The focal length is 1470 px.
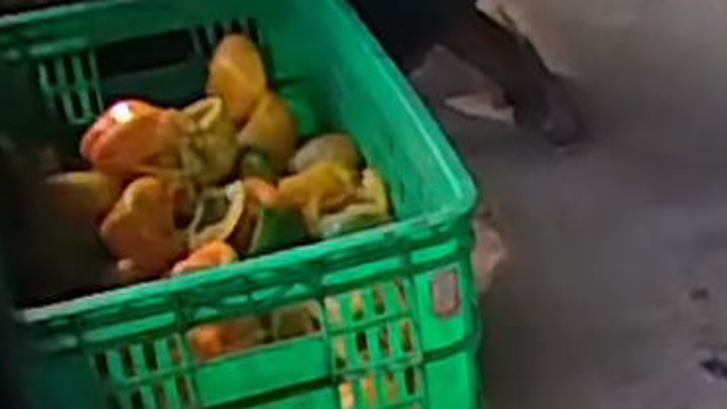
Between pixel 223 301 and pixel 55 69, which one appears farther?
pixel 55 69

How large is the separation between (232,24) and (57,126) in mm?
205

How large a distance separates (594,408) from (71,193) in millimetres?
508

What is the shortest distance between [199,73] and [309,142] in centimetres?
15.3

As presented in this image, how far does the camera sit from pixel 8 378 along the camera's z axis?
3.257 feet

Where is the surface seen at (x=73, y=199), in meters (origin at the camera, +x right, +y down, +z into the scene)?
(-0.244, -0.004, 1.264)

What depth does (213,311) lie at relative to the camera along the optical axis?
1021 mm

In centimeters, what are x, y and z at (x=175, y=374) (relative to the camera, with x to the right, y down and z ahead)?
(-13.2, 12.0, 104.3)

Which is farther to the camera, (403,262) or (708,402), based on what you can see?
(708,402)

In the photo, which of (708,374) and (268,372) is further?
(708,374)

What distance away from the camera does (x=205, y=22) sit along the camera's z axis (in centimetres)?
126.9

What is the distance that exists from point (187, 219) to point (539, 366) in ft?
1.154

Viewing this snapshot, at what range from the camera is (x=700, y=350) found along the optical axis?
1.362m

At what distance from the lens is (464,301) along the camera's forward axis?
3.605ft

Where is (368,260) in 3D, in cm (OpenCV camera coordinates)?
(0.4, 3.9, 103.4)

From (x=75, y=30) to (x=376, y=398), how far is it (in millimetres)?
405

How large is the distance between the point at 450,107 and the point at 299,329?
2.279 feet

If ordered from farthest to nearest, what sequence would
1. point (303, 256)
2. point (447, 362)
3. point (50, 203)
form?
point (50, 203)
point (447, 362)
point (303, 256)

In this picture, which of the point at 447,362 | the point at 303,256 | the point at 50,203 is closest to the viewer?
the point at 303,256

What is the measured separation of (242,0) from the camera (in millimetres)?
1303

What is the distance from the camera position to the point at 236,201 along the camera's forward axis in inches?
50.24

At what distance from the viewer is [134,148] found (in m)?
1.288

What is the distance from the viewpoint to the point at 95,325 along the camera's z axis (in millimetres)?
983
